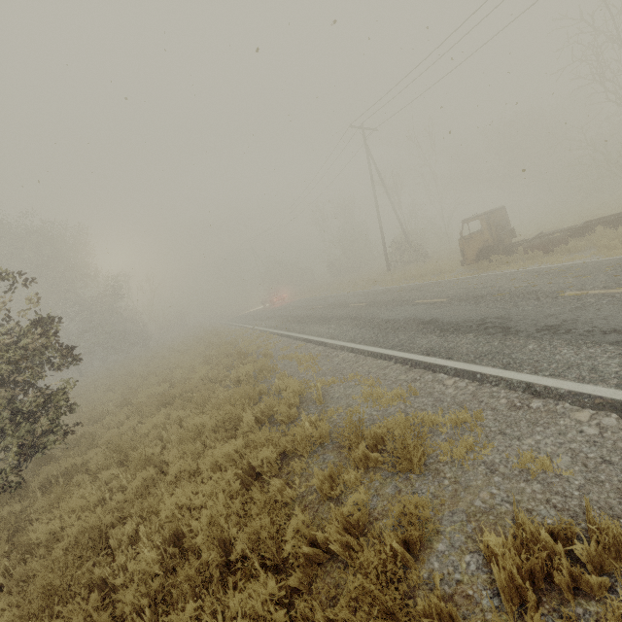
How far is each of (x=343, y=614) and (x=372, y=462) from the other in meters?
1.99

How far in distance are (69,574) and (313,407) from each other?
4.23m

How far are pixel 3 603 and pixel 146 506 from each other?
173cm

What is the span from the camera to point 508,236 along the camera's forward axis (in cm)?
1534

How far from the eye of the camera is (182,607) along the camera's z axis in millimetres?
3092

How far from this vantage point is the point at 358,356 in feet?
28.4

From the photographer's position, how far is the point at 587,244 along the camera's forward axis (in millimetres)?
12758

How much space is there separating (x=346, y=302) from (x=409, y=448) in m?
14.1

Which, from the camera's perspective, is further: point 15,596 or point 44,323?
point 44,323

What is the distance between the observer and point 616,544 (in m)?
2.22

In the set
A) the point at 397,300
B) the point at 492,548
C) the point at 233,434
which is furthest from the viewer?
the point at 397,300

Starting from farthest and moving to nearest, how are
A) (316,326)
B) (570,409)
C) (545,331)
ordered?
(316,326) > (545,331) > (570,409)

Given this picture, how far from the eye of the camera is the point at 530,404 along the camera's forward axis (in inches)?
167

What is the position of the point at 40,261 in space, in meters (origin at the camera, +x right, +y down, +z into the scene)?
(-21.42, -3.88, 24.61)

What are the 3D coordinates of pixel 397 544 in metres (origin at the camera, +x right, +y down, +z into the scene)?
(0.75, 2.00, 2.66)

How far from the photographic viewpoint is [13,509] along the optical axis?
598cm

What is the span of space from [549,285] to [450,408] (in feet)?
18.7

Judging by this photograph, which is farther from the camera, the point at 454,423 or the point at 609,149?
the point at 609,149

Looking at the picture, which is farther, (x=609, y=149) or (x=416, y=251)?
(x=609, y=149)

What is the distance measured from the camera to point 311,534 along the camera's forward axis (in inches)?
129

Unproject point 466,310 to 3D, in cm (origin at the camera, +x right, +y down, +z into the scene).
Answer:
(426, -1, 848)

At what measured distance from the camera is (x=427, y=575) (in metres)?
2.64
